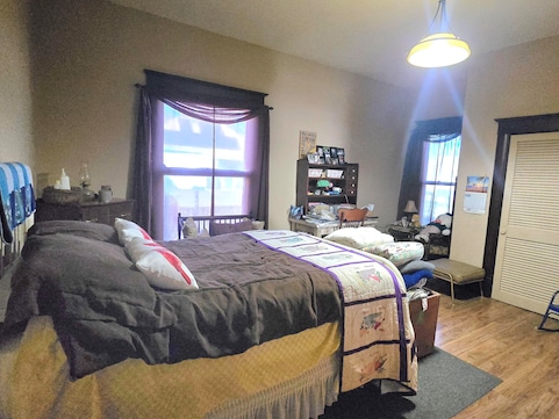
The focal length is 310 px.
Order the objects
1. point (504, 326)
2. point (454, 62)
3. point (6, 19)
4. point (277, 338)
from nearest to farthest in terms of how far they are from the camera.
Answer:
point (277, 338), point (6, 19), point (454, 62), point (504, 326)

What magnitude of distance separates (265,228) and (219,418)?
2.78 m

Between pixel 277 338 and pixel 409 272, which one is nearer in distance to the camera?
pixel 277 338

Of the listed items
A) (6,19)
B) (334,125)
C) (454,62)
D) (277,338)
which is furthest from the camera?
(334,125)

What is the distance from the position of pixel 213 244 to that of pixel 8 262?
1.11 metres

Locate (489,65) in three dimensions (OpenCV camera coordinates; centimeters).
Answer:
(250, -171, 347)

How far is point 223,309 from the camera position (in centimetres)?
129

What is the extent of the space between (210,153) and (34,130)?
5.13 ft

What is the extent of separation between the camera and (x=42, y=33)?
2875 millimetres

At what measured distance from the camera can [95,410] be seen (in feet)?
3.57

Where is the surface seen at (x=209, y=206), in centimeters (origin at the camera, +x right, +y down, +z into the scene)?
(-81, -4, 379)

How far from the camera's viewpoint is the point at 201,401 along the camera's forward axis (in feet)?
4.16

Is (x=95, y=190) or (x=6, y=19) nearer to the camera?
(x=6, y=19)

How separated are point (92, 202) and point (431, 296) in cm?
268

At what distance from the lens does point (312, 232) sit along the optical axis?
13.2ft

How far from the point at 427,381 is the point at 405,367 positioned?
0.50 metres

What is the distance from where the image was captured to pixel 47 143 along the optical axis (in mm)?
2983

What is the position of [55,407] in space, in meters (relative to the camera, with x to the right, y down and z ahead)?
(-0.71, 0.63, 1.05)

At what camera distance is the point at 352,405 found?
6.08 ft

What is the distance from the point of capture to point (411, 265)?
2086mm

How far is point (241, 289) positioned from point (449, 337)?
222 centimetres

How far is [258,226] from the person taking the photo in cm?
376

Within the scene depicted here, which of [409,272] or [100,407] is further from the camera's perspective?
[409,272]
